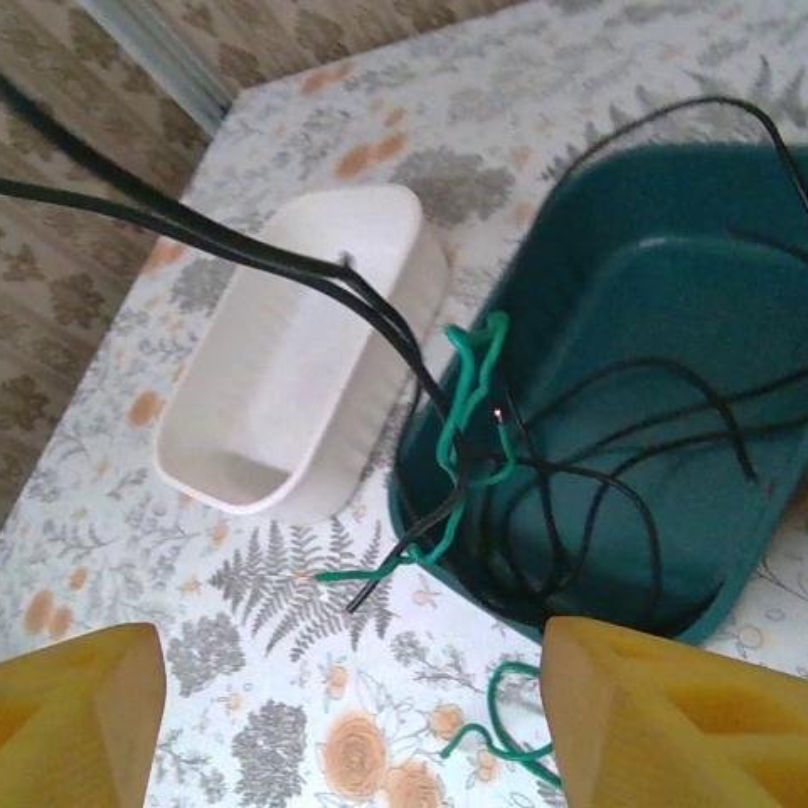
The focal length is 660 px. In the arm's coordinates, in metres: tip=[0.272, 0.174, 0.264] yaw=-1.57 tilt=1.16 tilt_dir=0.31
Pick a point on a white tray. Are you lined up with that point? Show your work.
White tray: pixel (290, 354)
Going straight down, the gripper lands at: (704, 786)
Error right in the image ≈ -0.211 m
Error up in the image ≈ 0.315 m
Image right, in the arm's axes = (cos(yaw), sin(yaw)) = (cos(-1.57), sin(-1.57)) = (0.001, -1.000)
Image up, in the arm's axes = (-sin(yaw), cos(yaw)) = (1.000, 0.001)
Move = error right * image right + error up * image up = -0.211 * (0.001, -1.000) + 0.315 * (1.000, 0.001) = (0.315, 0.211) m
Goal = tip + move = (0.272, 0.174) + (0.315, 0.211) = (0.587, 0.385) m
Length of the move = sqrt(0.315^2 + 0.211^2) = 0.379 m
Lined up (within 0.02 m)? 0.379 >= 0.02, so no
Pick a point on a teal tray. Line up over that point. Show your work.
Teal tray: pixel (660, 278)
Going straight down, the gripper lands at: (704, 786)
Error right in the image ≈ 0.055 m (as if seen from straight overhead; perspective puts the point's pixel left of the landing spot)
Error up in the image ≈ 0.243 m
Image right, in the arm's axes = (cos(yaw), sin(yaw)) = (cos(-1.57), sin(-1.57)) = (0.001, -1.000)
Image up, in the arm's axes = (-sin(yaw), cos(yaw)) = (1.000, 0.001)
Move = error right * image right + error up * image up = 0.055 * (0.001, -1.000) + 0.243 * (1.000, 0.001) = (0.243, -0.055) m
Goal = tip + move = (0.272, 0.174) + (0.243, -0.055) = (0.515, 0.119) m
Length of the move = sqrt(0.243^2 + (-0.055)^2) = 0.249 m
Already lined up (within 0.02 m)? 0.249 >= 0.02, so no
